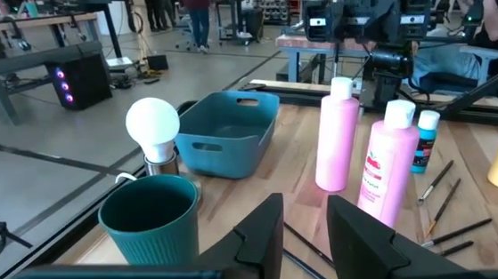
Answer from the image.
**If the teal cup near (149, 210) is to end up where the pink paint bottle near (395, 137) is now, must it go right or left in the camera view?**
right

**Reading the picture like a line of English text, which of the teal cup or the pink paint bottle near (395, 137) would you reach first?**
the teal cup

